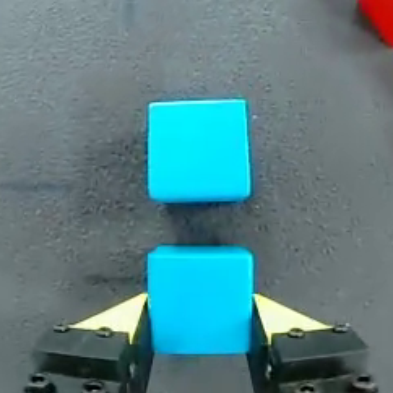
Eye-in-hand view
the blue cube seen at 200,296 physical width: 3.3 cm
